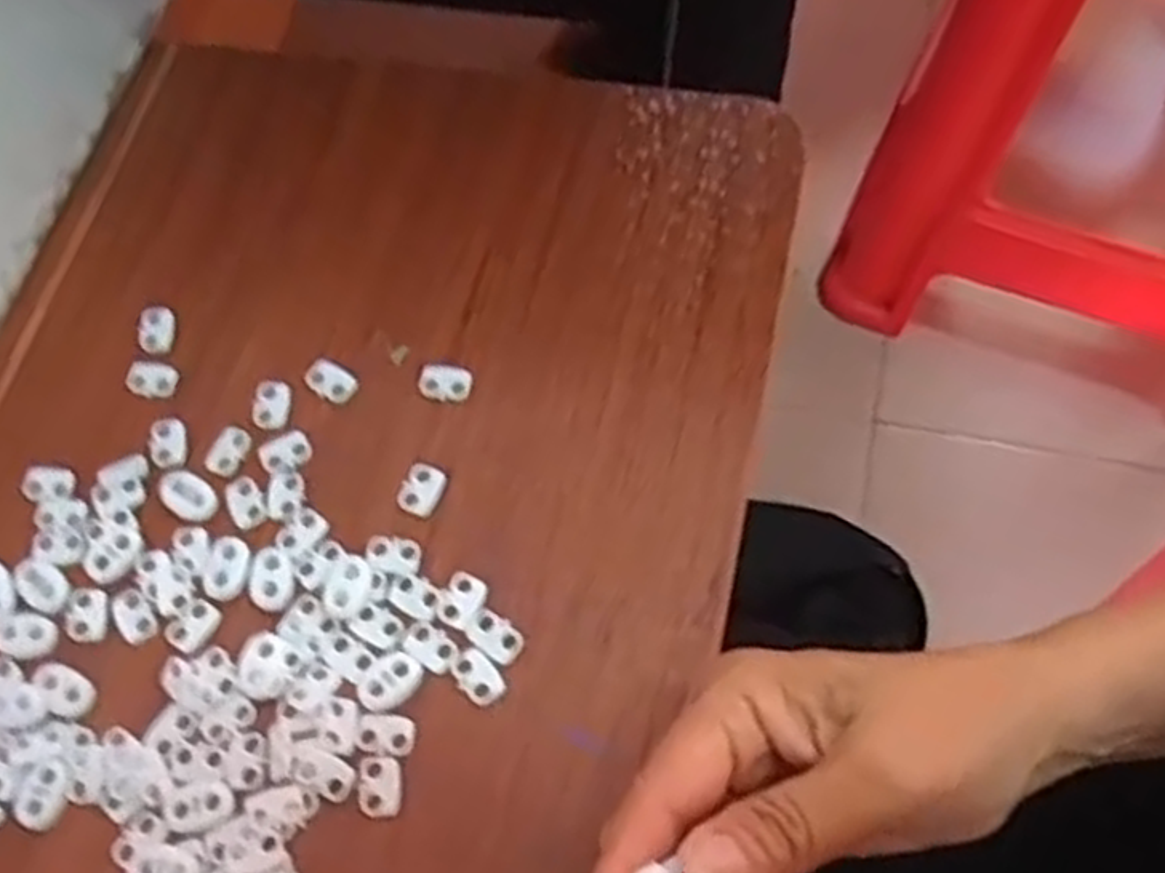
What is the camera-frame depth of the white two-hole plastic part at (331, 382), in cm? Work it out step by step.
Edge pixels: (309, 367), (353, 396)
Actual size across the view ~ 2.0 cm
Size in pixels = sqrt((353 - 309)**2 + (396 - 367)**2) = 53 px
Focal length ~ 1150 px
Depth = focal length * actual size / size in pixels = 1150 * 2.0 / 53 = 43.4 cm
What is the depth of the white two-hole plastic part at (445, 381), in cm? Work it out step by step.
Edge pixels: (417, 384), (473, 384)
Actual size across the view ~ 2.1 cm
Size in pixels = 473 - 417 = 56 px
Depth = focal length * actual size / size in pixels = 1150 * 2.1 / 56 = 43.1 cm
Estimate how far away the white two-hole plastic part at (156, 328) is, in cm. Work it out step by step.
Edge pixels: (156, 306), (156, 356)
Actual size across the view ~ 2.0 cm
Size in pixels = 356 - 306 = 50 px
Depth = focal length * actual size / size in pixels = 1150 * 2.0 / 50 = 46.0 cm
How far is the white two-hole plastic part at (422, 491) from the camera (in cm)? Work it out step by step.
Edge pixels: (433, 465), (409, 515)
Actual size across the view ~ 2.0 cm
Size in pixels = sqrt((433 - 409)**2 + (515 - 465)**2) = 55 px
Depth = focal length * actual size / size in pixels = 1150 * 2.0 / 55 = 41.8 cm
